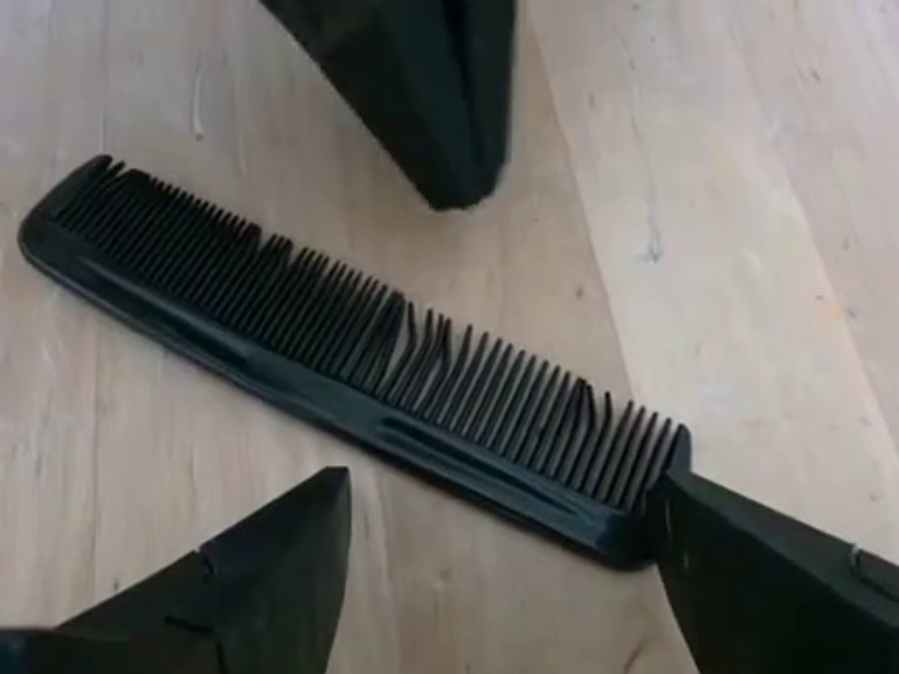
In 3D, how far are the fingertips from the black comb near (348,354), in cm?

It's 4cm.

